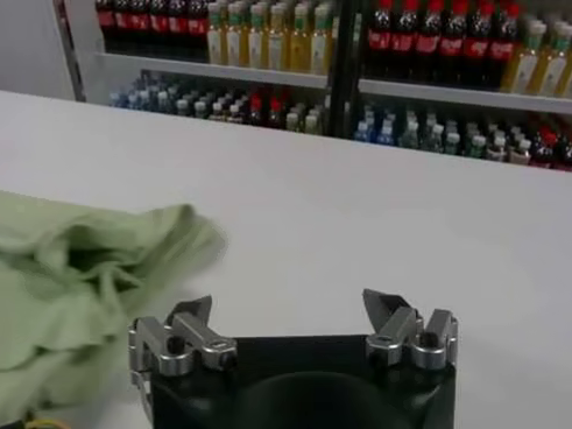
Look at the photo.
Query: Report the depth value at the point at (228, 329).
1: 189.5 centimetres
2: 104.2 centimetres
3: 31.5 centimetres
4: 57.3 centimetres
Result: 3
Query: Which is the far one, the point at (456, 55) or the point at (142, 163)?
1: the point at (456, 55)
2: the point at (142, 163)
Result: 1
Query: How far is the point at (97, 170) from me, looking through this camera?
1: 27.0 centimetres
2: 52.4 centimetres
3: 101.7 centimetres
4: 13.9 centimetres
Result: 2
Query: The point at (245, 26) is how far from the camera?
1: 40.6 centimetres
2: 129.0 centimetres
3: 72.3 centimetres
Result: 2
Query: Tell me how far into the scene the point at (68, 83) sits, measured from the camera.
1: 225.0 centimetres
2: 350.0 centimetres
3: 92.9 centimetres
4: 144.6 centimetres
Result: 1
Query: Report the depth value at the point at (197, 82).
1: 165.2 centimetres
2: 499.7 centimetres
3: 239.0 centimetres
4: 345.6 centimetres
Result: 1
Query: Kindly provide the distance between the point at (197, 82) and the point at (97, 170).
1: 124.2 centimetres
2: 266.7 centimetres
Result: 1
